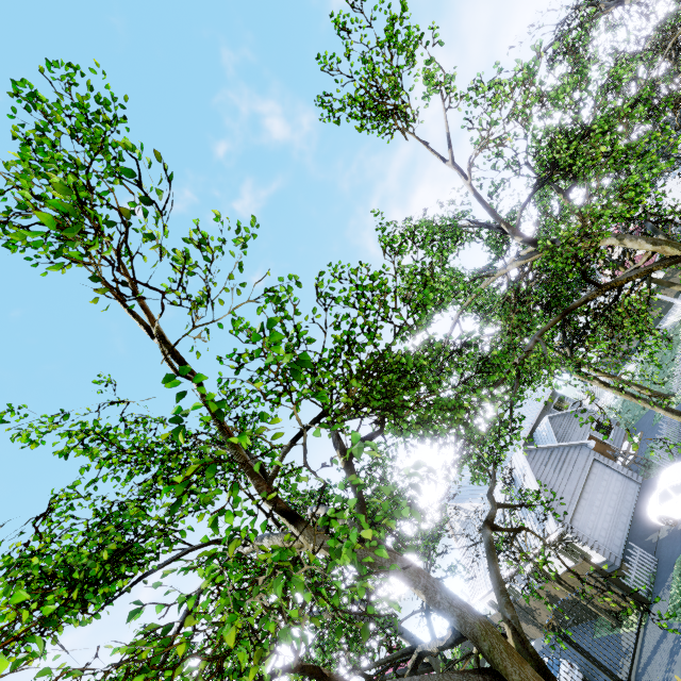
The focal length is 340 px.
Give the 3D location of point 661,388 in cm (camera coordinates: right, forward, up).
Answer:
(2510, 2664, -379)

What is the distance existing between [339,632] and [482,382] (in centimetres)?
2136

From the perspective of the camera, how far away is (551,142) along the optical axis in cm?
1048

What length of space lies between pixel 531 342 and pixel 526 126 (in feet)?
20.4

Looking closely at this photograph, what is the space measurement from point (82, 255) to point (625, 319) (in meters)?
16.1

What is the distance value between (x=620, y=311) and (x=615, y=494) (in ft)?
44.2

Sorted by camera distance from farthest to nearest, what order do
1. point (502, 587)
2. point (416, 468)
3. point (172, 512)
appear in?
point (502, 587) > point (172, 512) > point (416, 468)

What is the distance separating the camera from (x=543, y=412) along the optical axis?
3278 cm

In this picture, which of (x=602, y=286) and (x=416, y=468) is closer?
(x=416, y=468)

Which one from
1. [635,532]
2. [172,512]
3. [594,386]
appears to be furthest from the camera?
[594,386]

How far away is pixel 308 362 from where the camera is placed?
2510 millimetres

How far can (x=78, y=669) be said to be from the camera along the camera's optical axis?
207cm

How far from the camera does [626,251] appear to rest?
25969 millimetres

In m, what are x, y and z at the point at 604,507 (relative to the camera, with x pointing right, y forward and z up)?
(14.75, 19.00, -9.29)

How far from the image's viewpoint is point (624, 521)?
60.4 feet

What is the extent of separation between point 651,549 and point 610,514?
8.59ft

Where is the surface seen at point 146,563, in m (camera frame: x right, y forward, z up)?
(-3.39, 5.94, -3.89)

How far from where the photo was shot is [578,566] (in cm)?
1603

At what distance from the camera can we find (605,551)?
17.3 metres

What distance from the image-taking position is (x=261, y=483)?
21.7 feet

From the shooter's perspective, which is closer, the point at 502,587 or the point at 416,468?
the point at 416,468

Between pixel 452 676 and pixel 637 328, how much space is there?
13195 millimetres

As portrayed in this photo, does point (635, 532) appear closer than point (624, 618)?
No
